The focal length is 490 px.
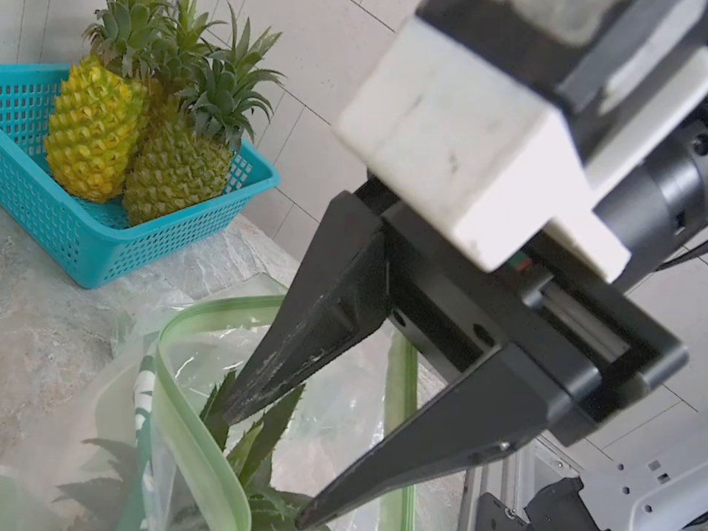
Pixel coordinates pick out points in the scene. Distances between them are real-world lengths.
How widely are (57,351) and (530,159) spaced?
0.45 metres

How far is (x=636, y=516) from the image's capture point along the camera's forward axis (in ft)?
1.49

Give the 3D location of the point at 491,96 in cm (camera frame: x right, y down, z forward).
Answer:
(1.9, -2.3, 8.4)

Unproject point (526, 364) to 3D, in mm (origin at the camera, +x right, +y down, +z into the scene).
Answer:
(42, 25, 139)

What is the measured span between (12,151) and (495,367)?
0.45m

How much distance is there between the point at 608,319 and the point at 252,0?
71.6cm

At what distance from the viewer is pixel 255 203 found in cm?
82.4

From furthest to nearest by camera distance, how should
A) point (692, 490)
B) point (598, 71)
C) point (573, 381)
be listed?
1. point (692, 490)
2. point (573, 381)
3. point (598, 71)

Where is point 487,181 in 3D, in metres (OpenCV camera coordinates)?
(0.018, -0.011, 0.082)

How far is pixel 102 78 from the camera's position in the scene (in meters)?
0.50

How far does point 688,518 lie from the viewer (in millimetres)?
443

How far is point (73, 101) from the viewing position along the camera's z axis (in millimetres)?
503

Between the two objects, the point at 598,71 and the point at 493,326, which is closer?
the point at 598,71

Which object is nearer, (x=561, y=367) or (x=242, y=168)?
(x=561, y=367)

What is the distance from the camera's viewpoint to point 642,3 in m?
0.08

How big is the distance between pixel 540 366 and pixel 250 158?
2.000 feet

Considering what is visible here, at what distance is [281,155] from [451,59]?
2.376 ft

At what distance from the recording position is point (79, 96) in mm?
503

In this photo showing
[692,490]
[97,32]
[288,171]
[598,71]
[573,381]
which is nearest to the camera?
[598,71]

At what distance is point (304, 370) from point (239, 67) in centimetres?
44.1

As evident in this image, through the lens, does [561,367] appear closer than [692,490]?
Yes

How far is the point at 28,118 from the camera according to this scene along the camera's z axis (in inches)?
20.60

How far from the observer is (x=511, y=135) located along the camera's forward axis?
0.08m
